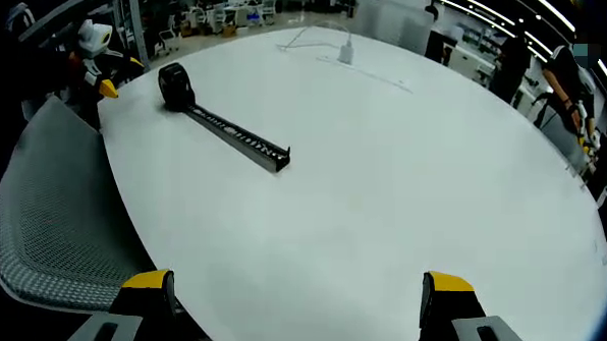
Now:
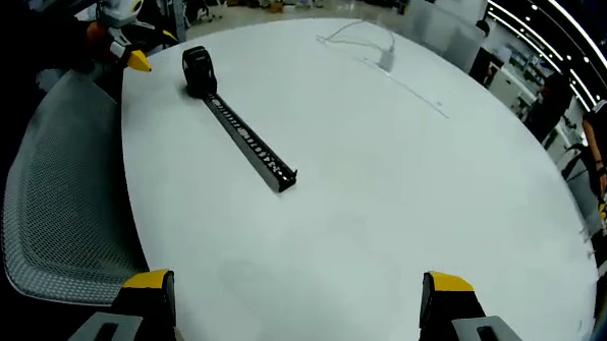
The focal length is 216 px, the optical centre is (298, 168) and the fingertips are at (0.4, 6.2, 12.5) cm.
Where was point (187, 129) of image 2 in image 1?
[172, 139]
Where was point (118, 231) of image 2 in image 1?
[115, 234]
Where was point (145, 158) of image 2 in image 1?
[134, 168]
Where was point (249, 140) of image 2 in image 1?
[237, 135]
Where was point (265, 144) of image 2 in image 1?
[253, 134]
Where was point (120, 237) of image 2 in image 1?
[118, 239]
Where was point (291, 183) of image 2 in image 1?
[286, 161]
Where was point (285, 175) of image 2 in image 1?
[279, 155]
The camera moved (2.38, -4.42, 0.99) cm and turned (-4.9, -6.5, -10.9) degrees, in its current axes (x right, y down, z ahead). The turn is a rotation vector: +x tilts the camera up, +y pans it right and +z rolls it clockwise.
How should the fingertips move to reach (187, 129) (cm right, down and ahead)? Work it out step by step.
Match in image 1: (172, 139)
Lens distortion: too large to triangulate
Depth by eye: about 28.7 cm
Right of the camera: about -16.3 cm
Down from the camera: about -5.8 cm
From the fingertips = (right, down, depth) - fingertips = (-16.3, -5.8, 28.7) - (0.4, 6.2, 12.5) = (-16.7, -12.0, 16.2) cm
Between the fingers? no
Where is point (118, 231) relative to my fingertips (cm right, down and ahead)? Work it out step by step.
Match in image 1: (115, 234)
Lens distortion: too large to triangulate
Depth by eye: about 17.8 cm
Right of the camera: about -20.8 cm
Down from the camera: about 7.3 cm
From the fingertips = (right, down, depth) - fingertips = (-20.8, 7.3, 17.8) - (0.4, 6.2, 12.5) = (-21.2, 1.1, 5.3) cm
Between the fingers? no
